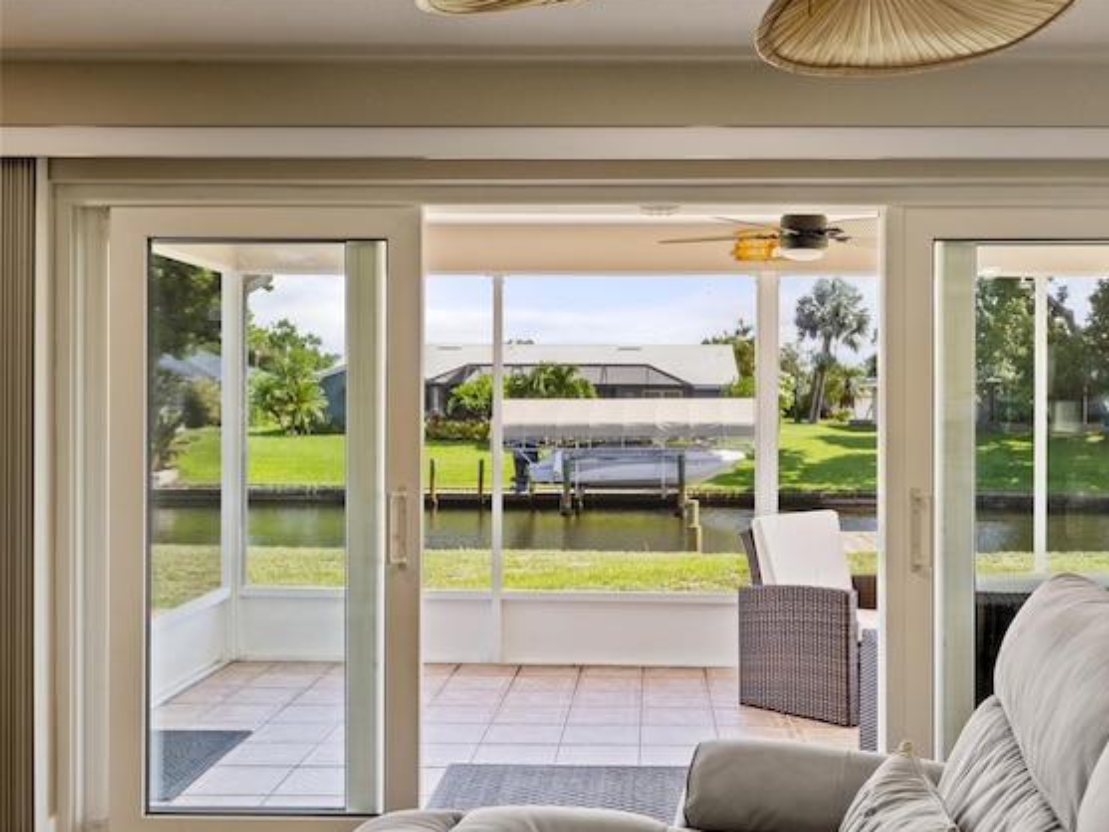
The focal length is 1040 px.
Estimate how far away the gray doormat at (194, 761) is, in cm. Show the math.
Edge pixels: (151, 734), (251, 733)
Actual span: about 32.9 cm
Span in the image = sqrt((251 - 151)^2 + (734 - 733)^2) = 100 px
Distance = focal length * actual span / span in the image = 1040 * 32.9 / 100 = 342.2 cm
